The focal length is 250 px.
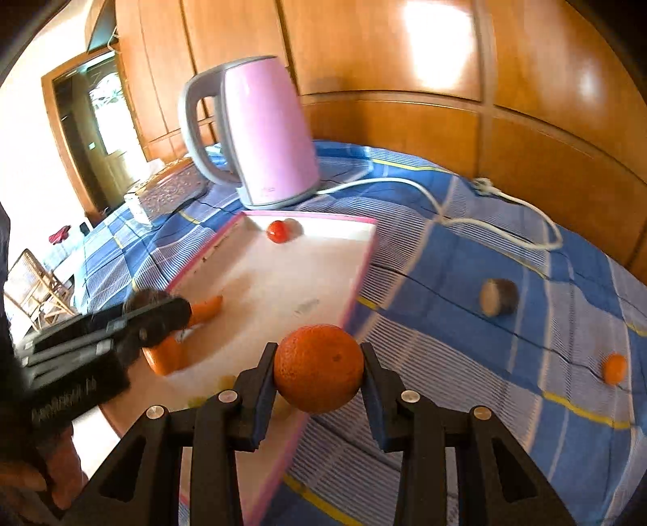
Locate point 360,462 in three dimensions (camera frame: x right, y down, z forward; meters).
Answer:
(0.028, 0.117, 0.128)

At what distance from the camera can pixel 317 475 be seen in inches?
4.91

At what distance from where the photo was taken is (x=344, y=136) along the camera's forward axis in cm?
44.5

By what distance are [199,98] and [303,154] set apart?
17.7 centimetres

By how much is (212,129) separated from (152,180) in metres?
0.378

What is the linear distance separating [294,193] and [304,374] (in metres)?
0.317

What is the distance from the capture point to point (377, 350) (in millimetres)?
189

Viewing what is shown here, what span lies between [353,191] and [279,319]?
0.248 metres

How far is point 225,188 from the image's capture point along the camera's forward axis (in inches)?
19.05

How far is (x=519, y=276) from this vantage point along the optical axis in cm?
21.1

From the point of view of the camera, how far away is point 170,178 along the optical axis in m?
0.426

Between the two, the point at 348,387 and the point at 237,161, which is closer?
the point at 348,387

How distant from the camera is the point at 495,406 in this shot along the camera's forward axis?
0.136 m

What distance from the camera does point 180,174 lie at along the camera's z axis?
443 mm

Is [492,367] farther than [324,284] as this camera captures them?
No

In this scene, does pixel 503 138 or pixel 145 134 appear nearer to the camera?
pixel 503 138

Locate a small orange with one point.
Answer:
(615, 368)

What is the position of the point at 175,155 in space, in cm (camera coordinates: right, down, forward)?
(-64.2, -57.0, 88.1)
